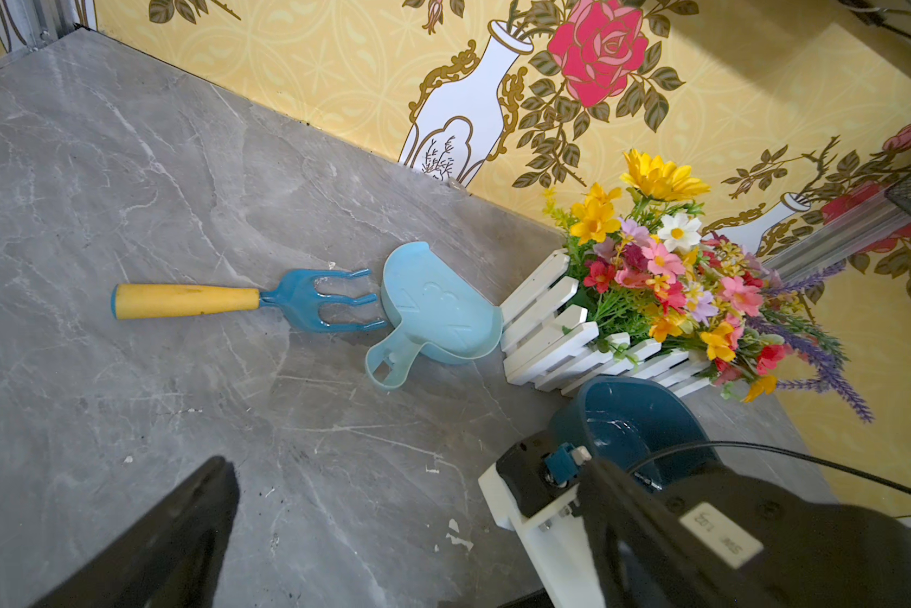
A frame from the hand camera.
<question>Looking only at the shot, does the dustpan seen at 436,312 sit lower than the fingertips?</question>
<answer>No.</answer>
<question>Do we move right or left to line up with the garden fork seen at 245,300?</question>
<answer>Going by the photo, left.</answer>
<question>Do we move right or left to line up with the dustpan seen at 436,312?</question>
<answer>Going by the photo, right.</answer>
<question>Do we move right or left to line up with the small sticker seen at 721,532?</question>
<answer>Going by the photo, right.</answer>
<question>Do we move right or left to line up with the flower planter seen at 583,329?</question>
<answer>Going by the photo, right.</answer>
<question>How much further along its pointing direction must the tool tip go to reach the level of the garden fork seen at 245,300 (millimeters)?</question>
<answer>About 204 mm, forward only.</answer>
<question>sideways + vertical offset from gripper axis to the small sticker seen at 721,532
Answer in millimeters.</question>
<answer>The alignment correction needed for the small sticker seen at 721,532 in the gripper's own frame is 101 mm to the right and 33 mm down.</answer>
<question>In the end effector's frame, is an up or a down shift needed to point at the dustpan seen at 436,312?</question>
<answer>For pointing at the dustpan seen at 436,312, the required vertical shift in the gripper's frame is down.</answer>
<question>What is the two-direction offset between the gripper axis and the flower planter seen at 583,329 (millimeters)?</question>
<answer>Move 154 mm to the right and 91 mm down.</answer>
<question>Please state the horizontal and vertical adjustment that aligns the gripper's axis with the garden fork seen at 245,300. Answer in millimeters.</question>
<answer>Aligning the claw with the garden fork seen at 245,300 in the gripper's own frame takes 133 mm to the left and 71 mm down.</answer>
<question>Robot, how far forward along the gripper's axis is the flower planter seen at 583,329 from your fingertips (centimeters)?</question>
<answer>About 19.3 cm.</answer>
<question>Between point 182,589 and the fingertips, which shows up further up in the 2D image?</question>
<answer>The fingertips are further up in the 2D image.</answer>
